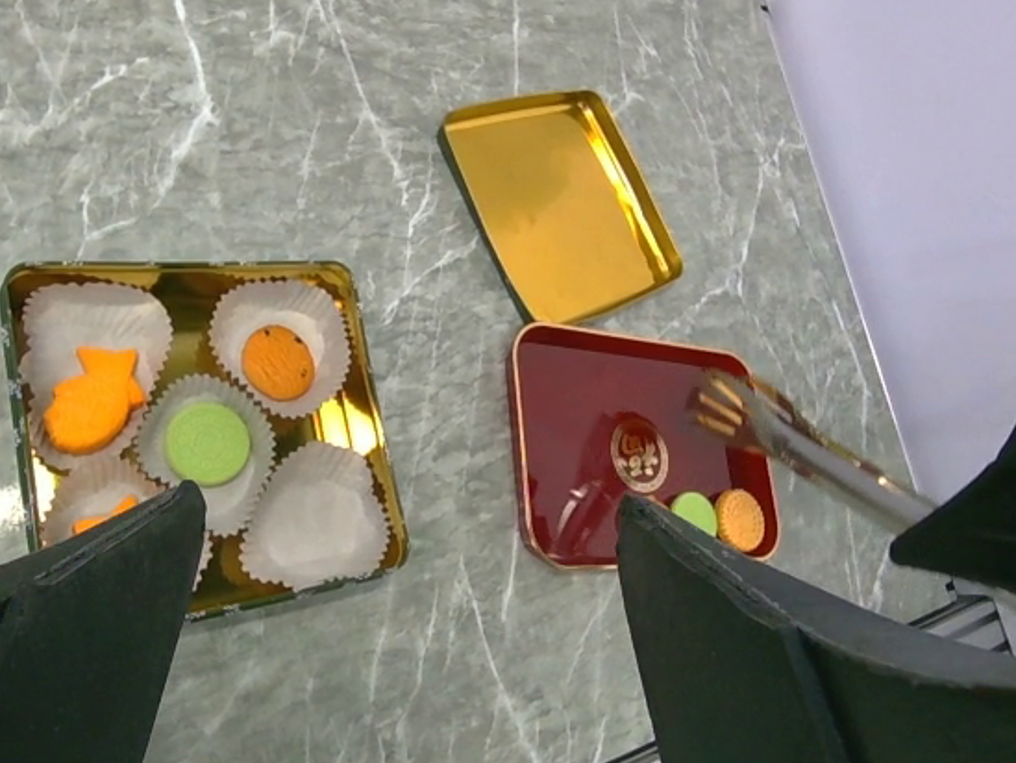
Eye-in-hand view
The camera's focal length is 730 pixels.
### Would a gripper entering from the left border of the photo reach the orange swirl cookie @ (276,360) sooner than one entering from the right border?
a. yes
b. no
a.

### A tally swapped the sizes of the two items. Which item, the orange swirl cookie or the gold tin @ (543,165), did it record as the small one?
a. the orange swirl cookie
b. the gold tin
b.

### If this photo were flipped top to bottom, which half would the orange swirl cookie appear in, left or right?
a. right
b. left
b.

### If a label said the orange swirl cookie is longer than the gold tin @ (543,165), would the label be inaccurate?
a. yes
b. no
a.

